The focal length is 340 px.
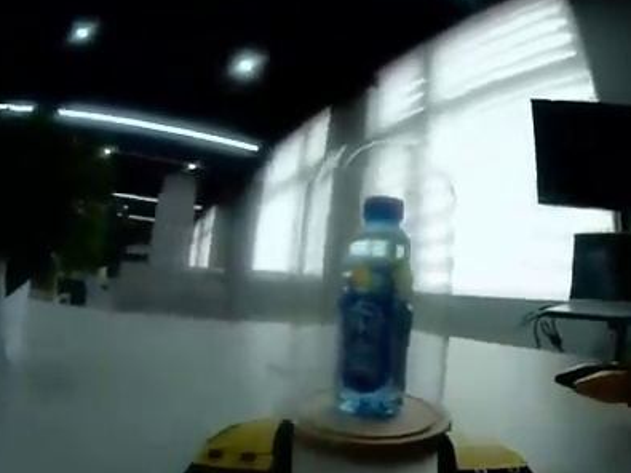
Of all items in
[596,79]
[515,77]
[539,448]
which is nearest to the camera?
[539,448]

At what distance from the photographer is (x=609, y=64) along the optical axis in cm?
96.4

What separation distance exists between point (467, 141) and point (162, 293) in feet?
5.610

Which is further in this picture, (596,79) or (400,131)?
(400,131)

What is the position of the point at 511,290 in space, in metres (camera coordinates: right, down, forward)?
(0.888, 0.228, 1.337)

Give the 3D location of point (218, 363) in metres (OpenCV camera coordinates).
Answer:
(-0.169, 0.203, 0.519)

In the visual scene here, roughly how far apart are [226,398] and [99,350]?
0.294m

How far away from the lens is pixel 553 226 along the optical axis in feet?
3.992

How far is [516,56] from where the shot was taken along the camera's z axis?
150.4 centimetres

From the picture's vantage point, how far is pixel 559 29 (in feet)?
4.051

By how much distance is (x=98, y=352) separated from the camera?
1.503ft

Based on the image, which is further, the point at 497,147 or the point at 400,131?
the point at 400,131

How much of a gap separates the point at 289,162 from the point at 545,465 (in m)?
4.030

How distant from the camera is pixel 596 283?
0.771m

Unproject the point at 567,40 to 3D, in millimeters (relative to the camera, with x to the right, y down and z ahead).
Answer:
(1226, -1114, 1188)

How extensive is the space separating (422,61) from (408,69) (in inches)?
6.10

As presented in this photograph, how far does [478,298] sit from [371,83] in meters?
2.177

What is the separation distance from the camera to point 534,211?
1311 mm

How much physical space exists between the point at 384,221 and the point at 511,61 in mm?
1894

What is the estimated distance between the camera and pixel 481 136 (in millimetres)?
1668

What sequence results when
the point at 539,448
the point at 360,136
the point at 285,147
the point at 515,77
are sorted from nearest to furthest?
the point at 539,448, the point at 515,77, the point at 360,136, the point at 285,147

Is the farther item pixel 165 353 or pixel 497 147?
pixel 497 147

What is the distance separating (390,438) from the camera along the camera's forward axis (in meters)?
0.235
